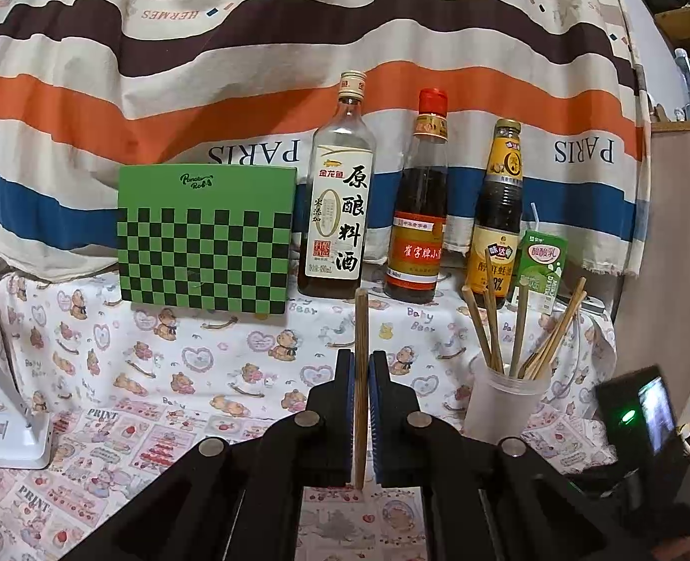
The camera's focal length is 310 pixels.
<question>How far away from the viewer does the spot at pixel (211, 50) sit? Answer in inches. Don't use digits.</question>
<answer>nine inches</answer>
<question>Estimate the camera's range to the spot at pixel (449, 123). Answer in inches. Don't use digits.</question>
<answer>fourteen inches</answer>
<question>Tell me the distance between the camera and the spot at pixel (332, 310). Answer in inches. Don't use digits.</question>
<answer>twelve inches</answer>
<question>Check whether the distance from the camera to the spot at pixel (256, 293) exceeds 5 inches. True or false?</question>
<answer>true</answer>
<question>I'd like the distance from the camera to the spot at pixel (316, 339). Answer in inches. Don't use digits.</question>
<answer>twelve inches</answer>
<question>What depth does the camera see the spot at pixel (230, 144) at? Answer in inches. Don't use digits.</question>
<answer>fourteen inches</answer>
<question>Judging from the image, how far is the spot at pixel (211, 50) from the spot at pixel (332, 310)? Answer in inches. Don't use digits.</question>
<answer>twelve inches</answer>
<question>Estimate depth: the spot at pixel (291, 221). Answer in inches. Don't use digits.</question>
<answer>ten inches</answer>
